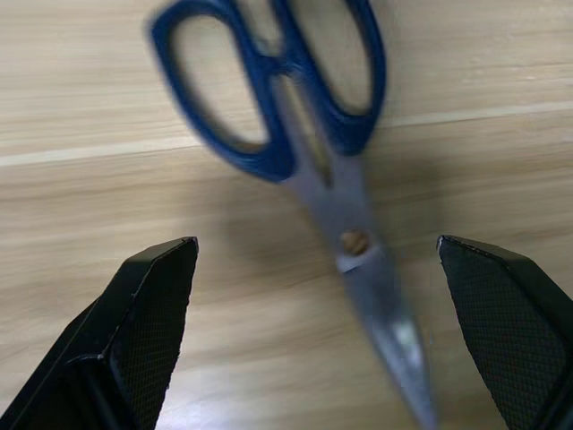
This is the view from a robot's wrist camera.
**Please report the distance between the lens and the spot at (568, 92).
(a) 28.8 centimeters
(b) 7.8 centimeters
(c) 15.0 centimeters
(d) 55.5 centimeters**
(c)

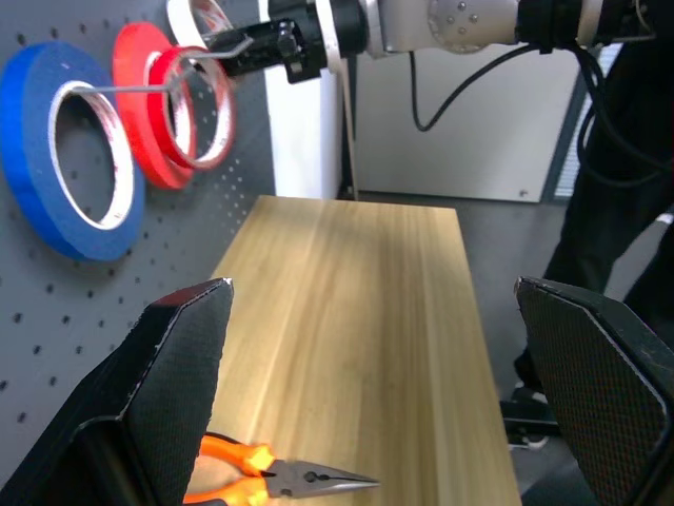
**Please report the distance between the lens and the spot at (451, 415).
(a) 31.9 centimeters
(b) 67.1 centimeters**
(a)

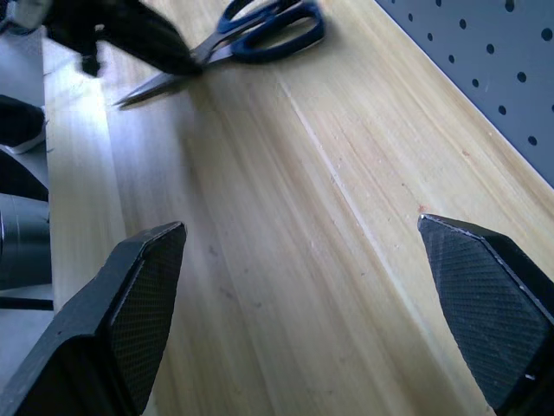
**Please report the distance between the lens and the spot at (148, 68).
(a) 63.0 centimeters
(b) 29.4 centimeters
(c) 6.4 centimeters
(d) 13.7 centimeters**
(b)

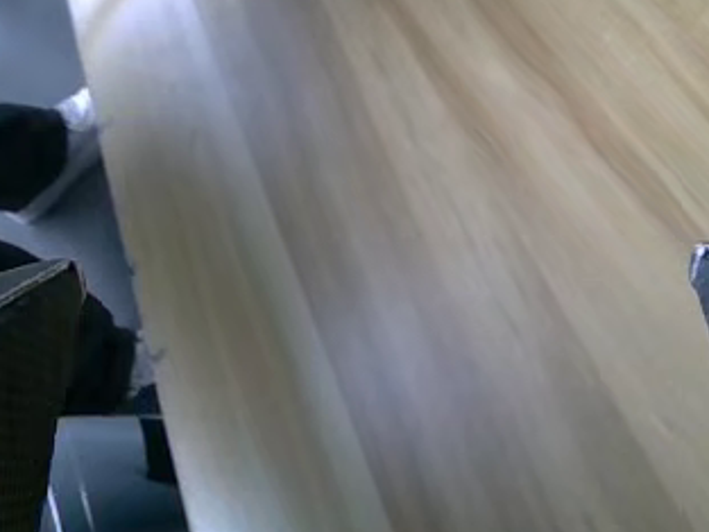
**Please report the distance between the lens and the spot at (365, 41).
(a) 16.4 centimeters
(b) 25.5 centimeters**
(b)

